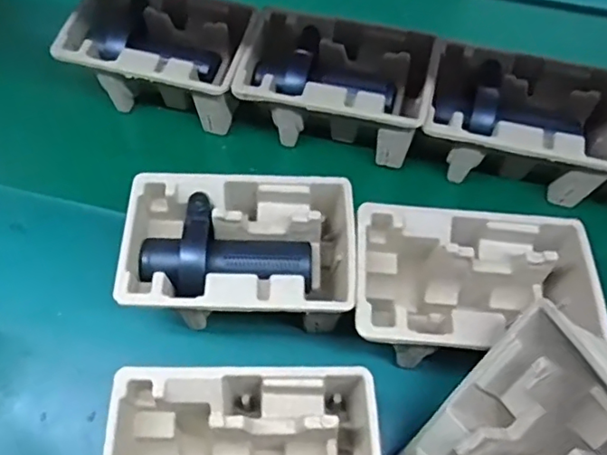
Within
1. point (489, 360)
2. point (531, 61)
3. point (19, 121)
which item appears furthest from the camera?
point (19, 121)

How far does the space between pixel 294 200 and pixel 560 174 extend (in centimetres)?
33.0

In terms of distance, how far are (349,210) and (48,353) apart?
36.3 centimetres

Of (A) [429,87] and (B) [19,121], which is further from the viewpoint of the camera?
(B) [19,121]

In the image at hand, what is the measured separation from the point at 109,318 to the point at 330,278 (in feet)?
0.824

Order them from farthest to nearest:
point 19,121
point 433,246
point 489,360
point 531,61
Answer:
point 19,121, point 531,61, point 433,246, point 489,360

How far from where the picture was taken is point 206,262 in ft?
1.834

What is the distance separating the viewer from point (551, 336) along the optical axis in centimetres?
46.7

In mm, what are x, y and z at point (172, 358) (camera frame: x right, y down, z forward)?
(-145, 144, 627)

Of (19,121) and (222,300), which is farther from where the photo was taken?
(19,121)

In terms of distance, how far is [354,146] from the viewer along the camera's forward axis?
0.741 metres

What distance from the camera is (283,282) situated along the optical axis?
541 millimetres

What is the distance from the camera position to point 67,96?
0.780 meters

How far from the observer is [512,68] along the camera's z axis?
68.0cm

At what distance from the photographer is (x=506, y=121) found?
650 millimetres

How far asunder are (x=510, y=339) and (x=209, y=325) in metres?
0.311

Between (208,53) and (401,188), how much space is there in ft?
0.987

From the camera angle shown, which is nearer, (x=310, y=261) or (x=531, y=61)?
(x=310, y=261)

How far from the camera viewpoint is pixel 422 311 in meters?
0.641

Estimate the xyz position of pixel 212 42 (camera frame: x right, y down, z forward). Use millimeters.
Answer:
(-116, -236, 718)

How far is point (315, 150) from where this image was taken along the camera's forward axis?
29.57 inches

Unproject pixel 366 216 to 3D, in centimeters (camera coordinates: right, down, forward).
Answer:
(6.3, -1.1, 57.4)

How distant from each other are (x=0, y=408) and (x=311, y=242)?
367 millimetres
